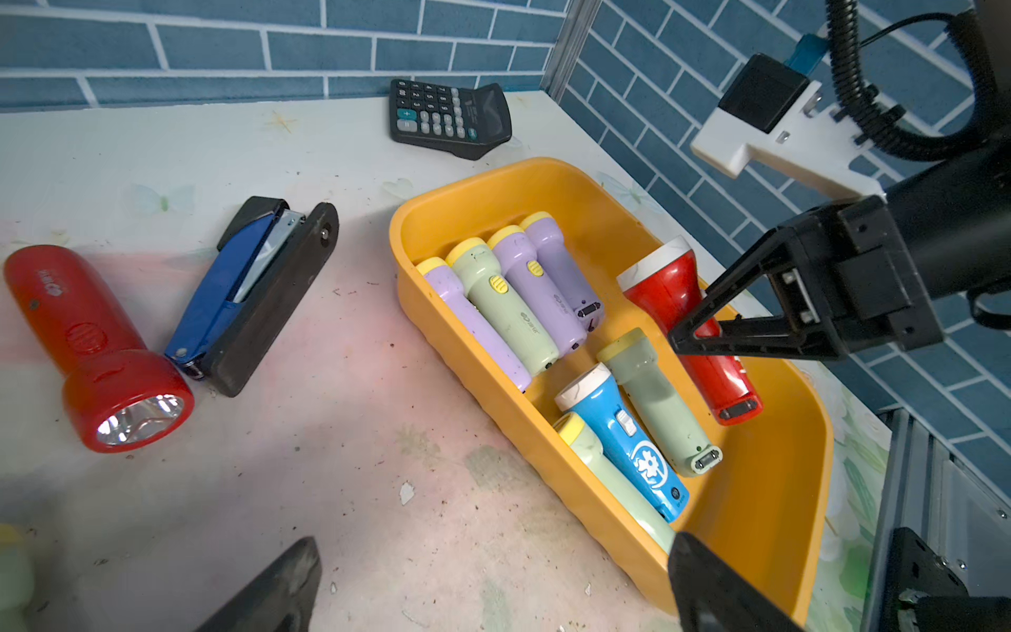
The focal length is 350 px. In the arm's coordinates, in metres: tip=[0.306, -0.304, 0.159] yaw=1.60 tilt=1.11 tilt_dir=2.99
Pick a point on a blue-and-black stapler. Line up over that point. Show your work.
Blue-and-black stapler: pixel (275, 246)
Going straight down, the gripper lands at: (409, 574)
Offset right in the image ~ -0.128 m
Offset up in the image ~ 0.189 m
Image right, in the arm's axes = (cos(yaw), sin(yaw)) = (cos(1.60), sin(1.60)) = (-0.029, 1.000)
Image up, in the arm's axes = (-sin(yaw), cos(yaw)) = (-1.000, -0.029)
Move = offset right * image right + offset up * image up = -0.128 * (-0.029, 1.000) + 0.189 * (-1.000, -0.029) = (-0.185, -0.133) m
Goal = tip + move = (0.306, -0.304) + (-0.185, -0.133) = (0.121, -0.437) m
Length of the move = sqrt((-0.185)**2 + (-0.133)**2) = 0.228 m
Lined up already (within 0.02 m)? 0.228 >= 0.02, so no
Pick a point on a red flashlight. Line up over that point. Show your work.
Red flashlight: pixel (128, 398)
Going straight down, the gripper lands at: (409, 574)
Offset right in the image ~ -0.153 m
Offset up in the image ~ 0.065 m
Image right, in the arm's axes = (cos(yaw), sin(yaw)) = (cos(1.60), sin(1.60)) = (-0.029, 1.000)
Image up, in the arm's axes = (-sin(yaw), cos(yaw)) = (-1.000, -0.029)
Move = offset right * image right + offset up * image up = -0.153 * (-0.029, 1.000) + 0.065 * (-1.000, -0.029) = (-0.061, -0.155) m
Goal = tip + move = (0.306, -0.304) + (-0.061, -0.155) = (0.245, -0.459) m
Length of the move = sqrt((-0.061)**2 + (-0.155)**2) = 0.167 m
Lined up already (within 0.02 m)? 0.167 >= 0.02, so no
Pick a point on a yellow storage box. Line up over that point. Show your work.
Yellow storage box: pixel (756, 507)
Going straight down, the gripper lands at: (409, 574)
Offset right in the image ~ 0.262 m
Offset up in the image ~ 0.045 m
Image right, in the arm's axes = (cos(yaw), sin(yaw)) = (cos(1.60), sin(1.60)) = (-0.029, 1.000)
Image up, in the arm's axes = (-sin(yaw), cos(yaw)) = (-1.000, -0.029)
Move = offset right * image right + offset up * image up = 0.262 * (-0.029, 1.000) + 0.045 * (-1.000, -0.029) = (-0.053, 0.261) m
Goal = tip + move = (0.306, -0.304) + (-0.053, 0.261) = (0.253, -0.043) m
Length of the move = sqrt((-0.053)**2 + 0.261**2) = 0.266 m
Lined up already (within 0.02 m)? 0.266 >= 0.02, so no
